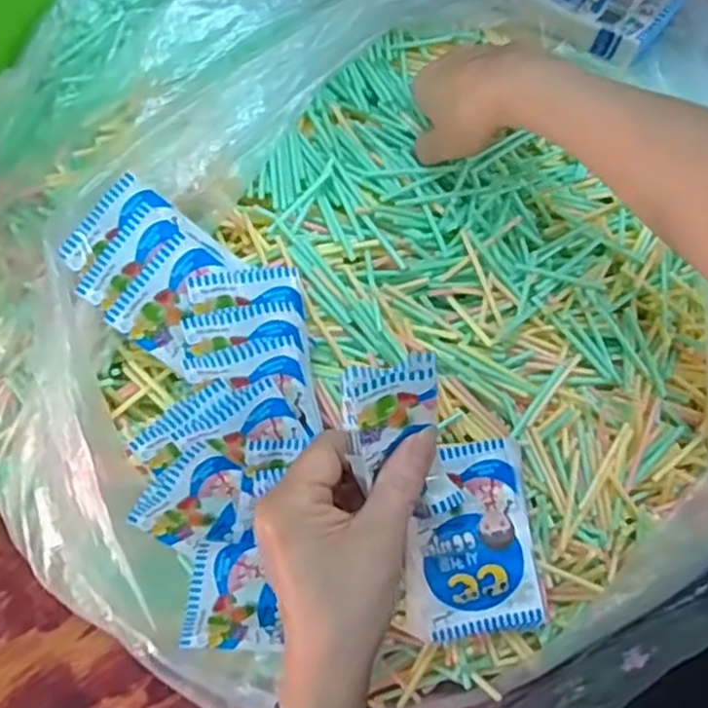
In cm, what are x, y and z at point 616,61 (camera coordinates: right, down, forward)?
(18.9, -20.9, 53.0)

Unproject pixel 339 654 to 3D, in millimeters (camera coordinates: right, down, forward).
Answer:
(-6, 130, 341)

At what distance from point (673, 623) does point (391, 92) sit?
391mm

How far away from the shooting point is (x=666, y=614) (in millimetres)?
471

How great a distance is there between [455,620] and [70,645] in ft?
0.843

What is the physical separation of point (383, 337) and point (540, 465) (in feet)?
0.405

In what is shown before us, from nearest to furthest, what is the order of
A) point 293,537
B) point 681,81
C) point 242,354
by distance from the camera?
point 293,537 < point 242,354 < point 681,81

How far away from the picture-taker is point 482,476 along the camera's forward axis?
1.478 feet

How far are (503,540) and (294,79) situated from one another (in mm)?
303

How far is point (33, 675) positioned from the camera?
518 millimetres

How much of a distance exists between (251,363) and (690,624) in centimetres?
30.0

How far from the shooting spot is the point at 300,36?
0.472m

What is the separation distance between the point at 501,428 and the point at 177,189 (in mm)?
242

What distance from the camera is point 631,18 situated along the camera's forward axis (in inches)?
20.66

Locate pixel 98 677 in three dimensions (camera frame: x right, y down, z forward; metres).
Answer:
(-0.164, 0.208, 0.515)

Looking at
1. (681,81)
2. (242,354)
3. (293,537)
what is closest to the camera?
(293,537)

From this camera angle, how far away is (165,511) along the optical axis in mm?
439

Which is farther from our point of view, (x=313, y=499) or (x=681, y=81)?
(x=681, y=81)

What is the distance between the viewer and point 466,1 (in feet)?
1.680

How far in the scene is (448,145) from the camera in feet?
1.507

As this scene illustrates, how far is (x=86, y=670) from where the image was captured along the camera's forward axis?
516mm

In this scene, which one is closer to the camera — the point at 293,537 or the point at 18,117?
the point at 293,537

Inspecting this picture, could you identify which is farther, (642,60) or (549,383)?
(642,60)
